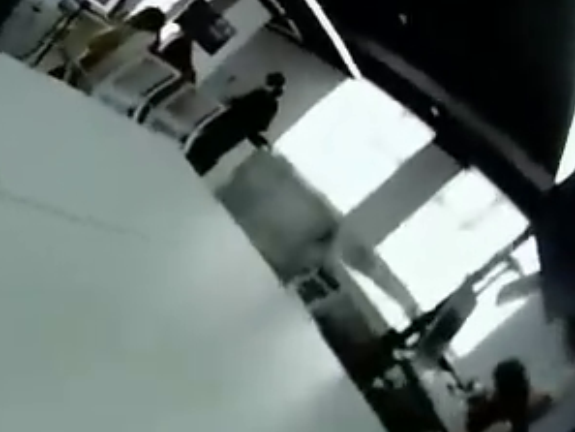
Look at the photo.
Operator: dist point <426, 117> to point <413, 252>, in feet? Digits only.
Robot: 5.9
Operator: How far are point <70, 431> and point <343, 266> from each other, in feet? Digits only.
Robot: 7.1
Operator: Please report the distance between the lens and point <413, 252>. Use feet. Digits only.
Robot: 15.4
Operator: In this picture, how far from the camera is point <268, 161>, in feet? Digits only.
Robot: 5.2
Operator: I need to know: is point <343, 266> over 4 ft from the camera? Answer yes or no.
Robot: Yes.
